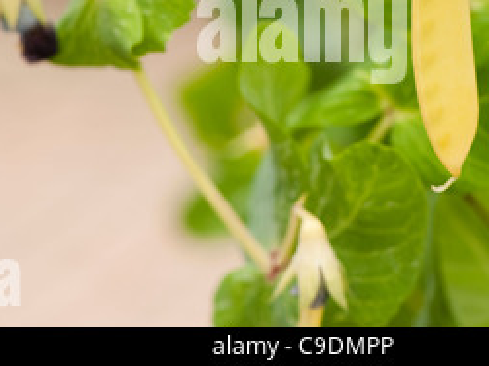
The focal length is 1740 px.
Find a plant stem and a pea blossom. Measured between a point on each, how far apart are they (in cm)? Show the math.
Plant stem: at (203, 178), depth ≈ 42.8 cm
Pea blossom: at (314, 267), depth ≈ 39.3 cm
Gap in the image plane ≈ 3.2 cm
Depth gap = 42.8 - 39.3 = 3.5 cm
Distance = √(gap in the image plane² + depth gap²) = √(3.2² + 3.5²) = 4.7 cm
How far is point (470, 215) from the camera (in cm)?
49.0
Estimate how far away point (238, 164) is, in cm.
58.3
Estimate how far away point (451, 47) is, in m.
0.350
